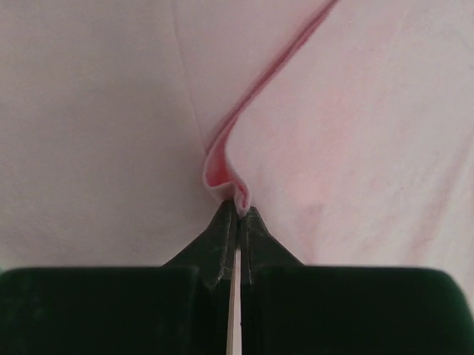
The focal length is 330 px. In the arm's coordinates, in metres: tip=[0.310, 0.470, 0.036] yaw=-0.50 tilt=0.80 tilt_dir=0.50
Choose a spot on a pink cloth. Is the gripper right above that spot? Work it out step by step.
Pink cloth: at (111, 79)
Going straight down, the gripper lands at: (229, 205)
Error right in the picture ≈ -0.049 m
Error up in the picture ≈ 0.056 m
Picture right, in the arm's axes = (cos(yaw), sin(yaw)) = (cos(-0.50), sin(-0.50)) = (0.878, -0.479)
Picture up, in the arm's axes = (-sin(yaw), cos(yaw)) = (0.479, 0.878)
Move = error right · picture right + error up · picture up = -0.049 · (0.878, -0.479) + 0.056 · (0.479, 0.878) = (-0.016, 0.073) m
New position = tip + move = (0.310, 0.470) + (-0.016, 0.073) = (0.294, 0.543) m
Length of the move = √((-0.016)² + 0.073²) = 0.075 m
Lined up (within 0.02 m)? 0.075 ≥ 0.02, so no
